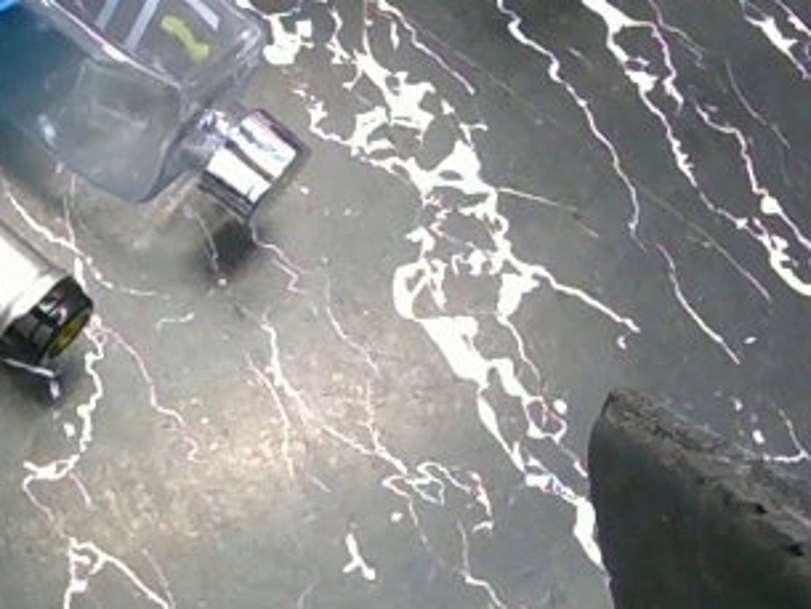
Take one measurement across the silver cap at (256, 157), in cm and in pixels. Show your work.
Actual size ≈ 3.2 cm
Edges: (221, 204), (281, 126)
Size in the image = sqrt((281 - 221)^2 + (204 - 126)^2) = 98 px
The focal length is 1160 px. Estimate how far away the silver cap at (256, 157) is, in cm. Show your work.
Depth = focal length * actual size / size in the image = 1160 * 3.2 / 98 = 37.9 cm
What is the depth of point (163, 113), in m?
0.361
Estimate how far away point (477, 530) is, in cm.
38.9
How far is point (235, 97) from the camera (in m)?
0.383
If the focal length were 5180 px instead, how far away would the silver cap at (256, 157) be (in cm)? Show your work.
Depth = focal length * actual size / size in the image = 5180 * 3.2 / 98 = 169.1 cm
